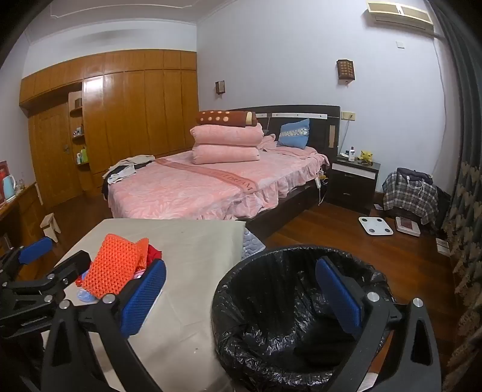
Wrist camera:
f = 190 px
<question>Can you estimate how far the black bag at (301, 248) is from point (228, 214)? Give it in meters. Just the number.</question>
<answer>0.6</answer>
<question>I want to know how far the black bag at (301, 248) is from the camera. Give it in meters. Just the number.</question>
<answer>0.4</answer>
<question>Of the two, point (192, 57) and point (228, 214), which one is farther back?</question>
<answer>point (192, 57)</answer>
